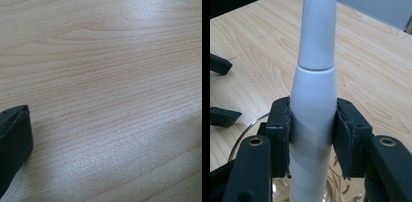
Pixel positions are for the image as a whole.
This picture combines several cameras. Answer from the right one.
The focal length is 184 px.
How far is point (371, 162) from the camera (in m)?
0.070
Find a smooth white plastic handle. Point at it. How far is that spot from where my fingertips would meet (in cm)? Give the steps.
Where the fingertips would meet: pixel (309, 111), depth ≈ 11.2 cm
Smooth white plastic handle: pixel (313, 104), depth ≈ 8.4 cm
Ahead = object depth - fingertip depth = 8.4 - 11.2 = -2.8 cm
Right of the fingertips ≈ 0.0 cm
Down from the fingertips ≈ -0.5 cm
Distance = √(ahead² + right² + down²) = √((-2.8)² + 0.0² + (-0.5)²) = 2.8 cm
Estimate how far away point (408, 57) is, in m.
0.296
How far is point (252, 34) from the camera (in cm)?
34.8
